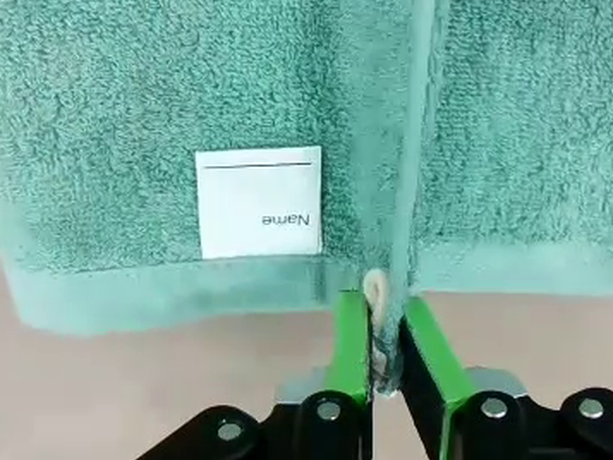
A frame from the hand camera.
* **depth to the label:** 16.1cm
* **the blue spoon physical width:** not visible
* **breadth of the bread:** bread not visible
